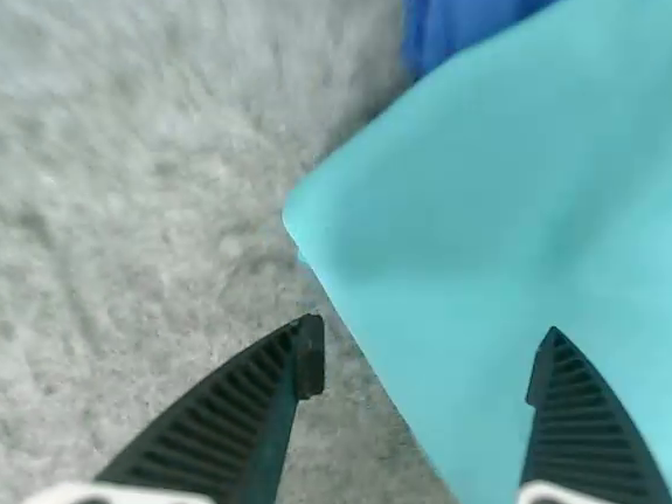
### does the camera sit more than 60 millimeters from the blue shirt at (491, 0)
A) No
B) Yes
B

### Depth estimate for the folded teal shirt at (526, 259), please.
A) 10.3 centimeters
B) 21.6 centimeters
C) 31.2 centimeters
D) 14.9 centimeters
D

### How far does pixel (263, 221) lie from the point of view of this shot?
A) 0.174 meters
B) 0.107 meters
A

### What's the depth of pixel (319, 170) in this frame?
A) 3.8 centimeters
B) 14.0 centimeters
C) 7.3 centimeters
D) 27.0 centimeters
B

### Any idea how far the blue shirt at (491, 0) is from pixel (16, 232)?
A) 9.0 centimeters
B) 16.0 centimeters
B

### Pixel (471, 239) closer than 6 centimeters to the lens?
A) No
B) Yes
A

